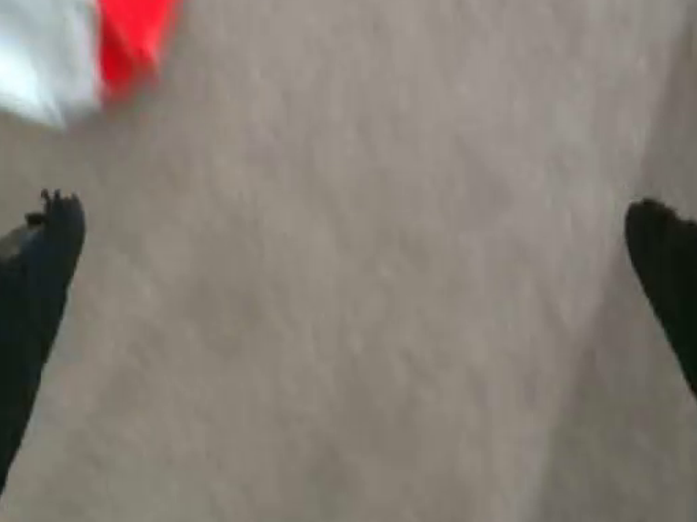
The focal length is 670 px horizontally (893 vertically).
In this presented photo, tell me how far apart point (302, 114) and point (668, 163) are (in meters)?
0.29

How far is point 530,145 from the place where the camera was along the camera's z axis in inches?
17.08

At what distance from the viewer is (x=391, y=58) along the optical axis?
0.39m

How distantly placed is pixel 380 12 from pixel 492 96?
0.278 feet

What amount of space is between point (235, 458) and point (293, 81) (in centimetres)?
15.3

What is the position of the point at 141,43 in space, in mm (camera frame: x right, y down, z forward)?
(-91, -72, 284)

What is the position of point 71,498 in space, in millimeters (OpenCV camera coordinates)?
(-113, 72, 267)

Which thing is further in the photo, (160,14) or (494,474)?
(494,474)

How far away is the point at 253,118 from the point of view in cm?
34.1

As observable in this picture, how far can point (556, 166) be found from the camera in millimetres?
442

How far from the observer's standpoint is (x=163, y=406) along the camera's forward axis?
0.955 ft

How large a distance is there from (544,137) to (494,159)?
0.156ft

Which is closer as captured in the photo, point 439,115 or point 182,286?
point 182,286

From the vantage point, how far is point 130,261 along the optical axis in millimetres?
296

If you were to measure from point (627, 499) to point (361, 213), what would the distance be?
0.681 feet

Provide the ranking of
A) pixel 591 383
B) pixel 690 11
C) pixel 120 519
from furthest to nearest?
pixel 690 11 → pixel 591 383 → pixel 120 519

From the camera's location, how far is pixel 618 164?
471mm

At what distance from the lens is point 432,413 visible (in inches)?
14.06

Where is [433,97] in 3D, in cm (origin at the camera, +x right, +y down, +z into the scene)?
(5.1, -7.4, 40.4)

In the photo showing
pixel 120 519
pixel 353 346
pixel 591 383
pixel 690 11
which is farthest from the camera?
pixel 690 11

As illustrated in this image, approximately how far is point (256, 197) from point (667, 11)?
0.39m

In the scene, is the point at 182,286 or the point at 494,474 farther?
the point at 494,474

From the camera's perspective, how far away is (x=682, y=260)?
0.372 feet
